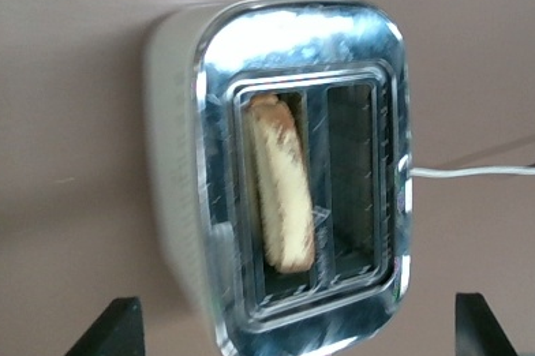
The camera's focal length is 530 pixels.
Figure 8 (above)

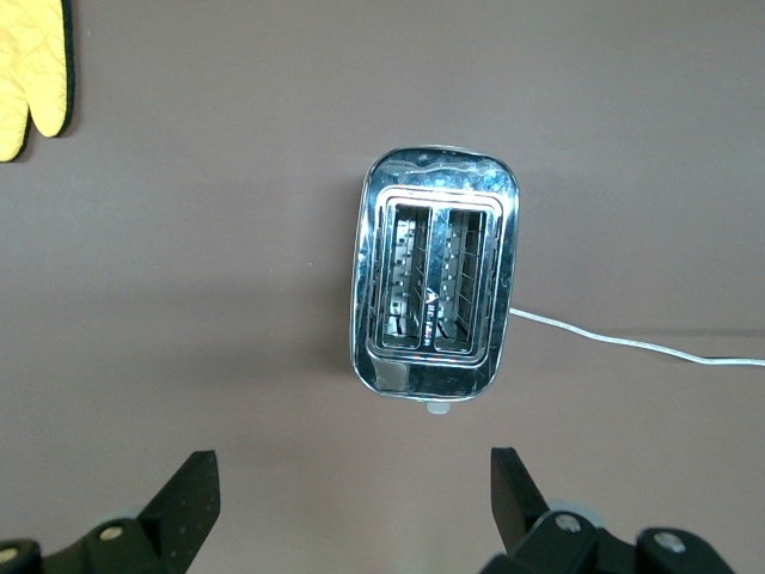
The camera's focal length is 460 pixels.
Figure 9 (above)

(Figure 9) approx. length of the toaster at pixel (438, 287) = 24.7 centimeters
